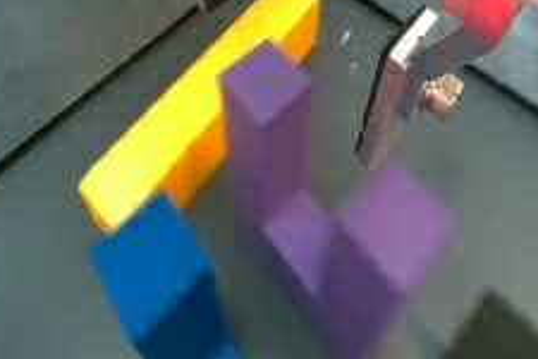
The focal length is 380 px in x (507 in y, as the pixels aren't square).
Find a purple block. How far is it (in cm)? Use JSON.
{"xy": [266, 96], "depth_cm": 16.0}
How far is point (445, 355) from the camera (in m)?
0.20
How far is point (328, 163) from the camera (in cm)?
26.6
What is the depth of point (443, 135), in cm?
27.7
